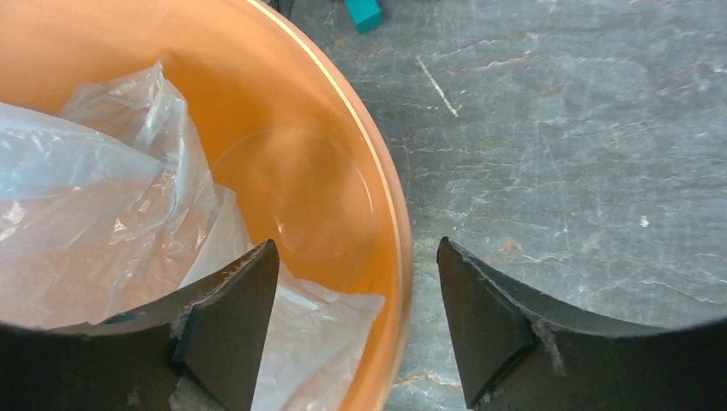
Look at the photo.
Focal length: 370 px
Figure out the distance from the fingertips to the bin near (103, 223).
Measured at the fingertips, my distance to the bin near (103, 223) is 0.142 m.
